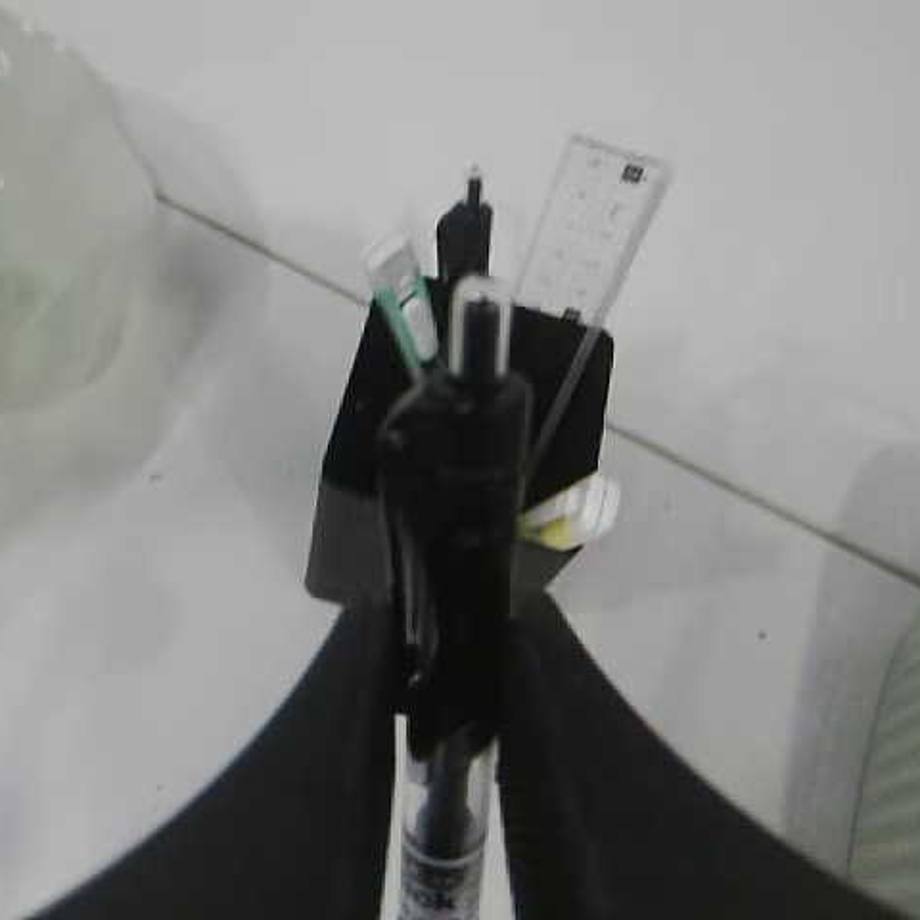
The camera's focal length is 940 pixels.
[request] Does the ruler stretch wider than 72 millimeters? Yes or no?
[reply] no
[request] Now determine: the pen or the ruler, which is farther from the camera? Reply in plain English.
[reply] The ruler is more distant.
